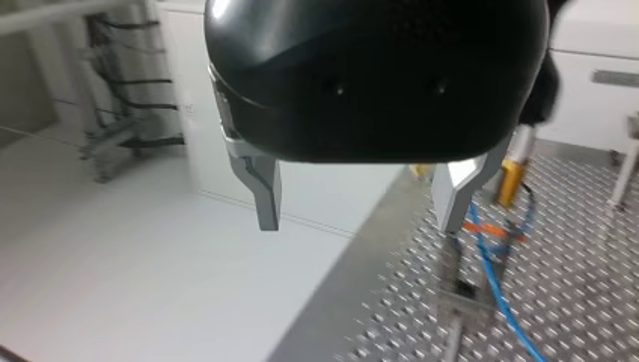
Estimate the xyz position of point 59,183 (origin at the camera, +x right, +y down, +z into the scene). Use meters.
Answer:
(-1.126, -0.051, 1.954)

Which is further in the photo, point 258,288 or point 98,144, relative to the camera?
point 98,144

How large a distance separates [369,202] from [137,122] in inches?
44.47

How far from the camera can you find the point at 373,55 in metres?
0.074

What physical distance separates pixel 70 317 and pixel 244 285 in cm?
50.3

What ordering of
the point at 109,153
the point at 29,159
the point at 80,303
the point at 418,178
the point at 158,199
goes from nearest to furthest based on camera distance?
the point at 418,178 → the point at 80,303 → the point at 158,199 → the point at 109,153 → the point at 29,159

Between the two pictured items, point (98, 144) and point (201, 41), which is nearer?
point (201, 41)

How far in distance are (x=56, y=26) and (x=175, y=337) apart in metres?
1.209

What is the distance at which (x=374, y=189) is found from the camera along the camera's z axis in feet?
4.789

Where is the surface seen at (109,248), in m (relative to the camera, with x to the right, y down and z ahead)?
(-0.745, 0.183, 1.591)

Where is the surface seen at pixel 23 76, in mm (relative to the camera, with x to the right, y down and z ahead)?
(-1460, -577, 2221)

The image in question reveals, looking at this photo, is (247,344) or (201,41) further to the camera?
(201,41)

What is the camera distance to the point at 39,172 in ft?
6.659

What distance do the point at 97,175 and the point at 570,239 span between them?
1.891 meters

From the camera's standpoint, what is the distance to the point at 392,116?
8.4 cm

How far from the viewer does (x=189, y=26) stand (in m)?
1.443

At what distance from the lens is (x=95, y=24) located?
70.99 inches

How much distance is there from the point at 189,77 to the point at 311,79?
1590mm

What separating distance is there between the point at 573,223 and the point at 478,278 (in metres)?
0.156

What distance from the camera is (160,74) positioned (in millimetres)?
1893

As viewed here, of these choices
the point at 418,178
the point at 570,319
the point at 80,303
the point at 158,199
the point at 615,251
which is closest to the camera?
the point at 570,319

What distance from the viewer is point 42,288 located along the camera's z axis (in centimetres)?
142.6

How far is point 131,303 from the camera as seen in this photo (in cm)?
137.8
